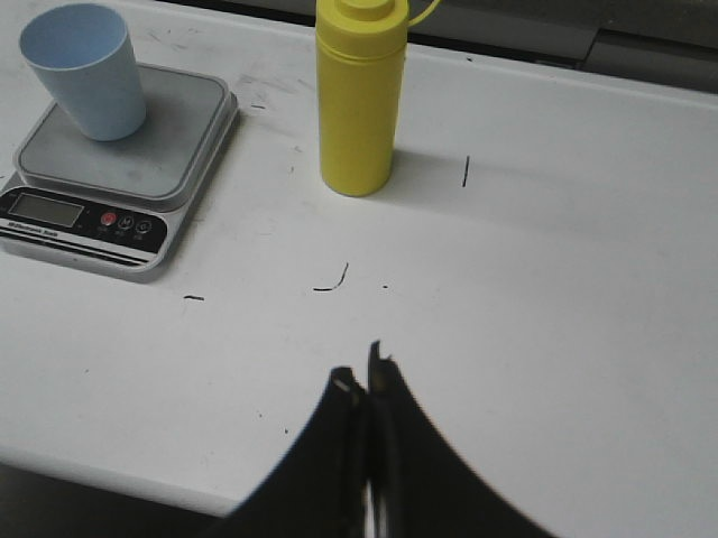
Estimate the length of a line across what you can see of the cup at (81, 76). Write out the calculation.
Actual size ≈ 6.9 cm
Edges: (53, 97), (129, 42)
Apparent size = sqrt((129 - 53)^2 + (97 - 42)^2) = 94 px
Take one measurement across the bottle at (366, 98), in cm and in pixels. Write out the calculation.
Actual size ≈ 5.9 cm
Edges: (319, 98), (398, 98)
Apparent size = 398 - 319 = 79 px
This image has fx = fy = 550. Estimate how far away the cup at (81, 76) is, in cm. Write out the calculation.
Depth = focal length * actual size / apparent size = 550 * 6.9 / 94 = 40.4 cm
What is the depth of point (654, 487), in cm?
36.3
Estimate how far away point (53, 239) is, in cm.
42.6
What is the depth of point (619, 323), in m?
0.429
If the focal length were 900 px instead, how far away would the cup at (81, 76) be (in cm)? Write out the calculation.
Depth = focal length * actual size / apparent size = 900 * 6.9 / 94 = 66.1 cm
